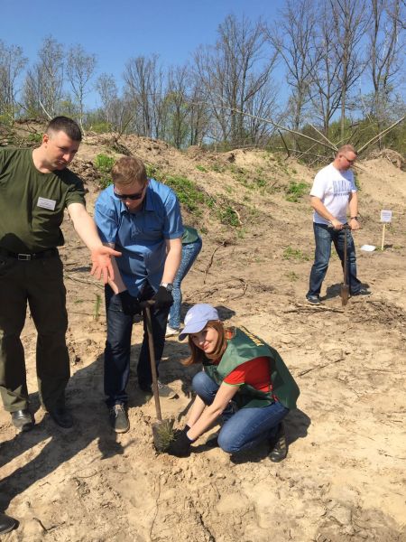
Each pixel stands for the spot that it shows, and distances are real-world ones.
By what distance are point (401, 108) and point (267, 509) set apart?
19501mm

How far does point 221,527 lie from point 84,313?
3.13m

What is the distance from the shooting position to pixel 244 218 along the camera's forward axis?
35.4 feet

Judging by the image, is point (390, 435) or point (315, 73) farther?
point (315, 73)

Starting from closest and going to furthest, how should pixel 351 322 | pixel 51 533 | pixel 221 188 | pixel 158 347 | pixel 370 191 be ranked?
pixel 51 533 → pixel 158 347 → pixel 351 322 → pixel 221 188 → pixel 370 191

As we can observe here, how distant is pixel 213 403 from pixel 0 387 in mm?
1505

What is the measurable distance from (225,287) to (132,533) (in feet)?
13.4

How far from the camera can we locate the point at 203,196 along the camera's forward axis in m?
10.9

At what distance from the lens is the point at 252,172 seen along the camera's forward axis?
1348 centimetres

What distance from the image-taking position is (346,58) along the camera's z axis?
2069 cm

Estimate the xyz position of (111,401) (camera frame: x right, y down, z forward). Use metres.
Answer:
(-0.65, 0.93, 3.20)

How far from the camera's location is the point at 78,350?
13.6 feet

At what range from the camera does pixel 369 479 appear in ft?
8.72

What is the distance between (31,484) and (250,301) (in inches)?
139

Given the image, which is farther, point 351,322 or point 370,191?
point 370,191

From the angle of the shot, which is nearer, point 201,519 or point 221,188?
point 201,519

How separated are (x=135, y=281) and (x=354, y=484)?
1.83 meters

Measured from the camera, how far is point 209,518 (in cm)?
241

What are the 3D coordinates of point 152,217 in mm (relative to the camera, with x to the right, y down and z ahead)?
(-321, -344, 2879)

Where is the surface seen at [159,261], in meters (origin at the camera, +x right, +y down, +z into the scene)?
(-0.30, -0.06, 3.07)

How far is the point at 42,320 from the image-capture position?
2865 mm

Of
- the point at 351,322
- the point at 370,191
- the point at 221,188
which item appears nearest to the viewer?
the point at 351,322

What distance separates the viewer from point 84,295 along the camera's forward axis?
562 centimetres
